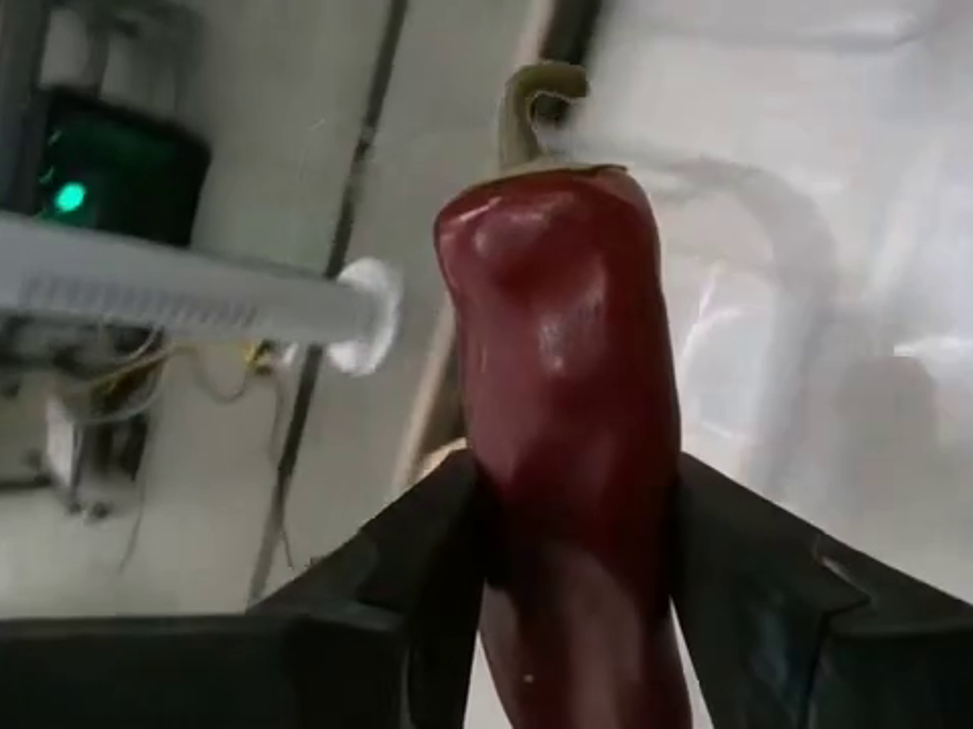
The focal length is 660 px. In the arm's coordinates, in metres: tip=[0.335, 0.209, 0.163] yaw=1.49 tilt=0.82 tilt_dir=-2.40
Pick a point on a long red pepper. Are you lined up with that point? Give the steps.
Long red pepper: at (554, 343)
Spot straight below the gripper: (571, 484)
Error right in the image ~ 0.013 m, ignoring height (the point only appears left of the landing spot because of the viewpoint)
Error up in the image ~ 0.018 m
Image right, in the arm's axes = (cos(yaw), sin(yaw)) = (cos(1.49), sin(1.49)) = (0.081, 0.997)
Image up, in the arm's axes = (-sin(yaw), cos(yaw)) = (-0.997, 0.081)
Move = error right * image right + error up * image up = 0.013 * (0.081, 0.997) + 0.018 * (-0.997, 0.081) = (-0.017, 0.014) m
New position = tip + move = (0.335, 0.209) + (-0.017, 0.014) = (0.318, 0.223) m
Distance to move = sqrt((-0.017)**2 + 0.014**2) = 0.022 m
Lined up (within 0.02 m)? 0.022 >= 0.02, so no
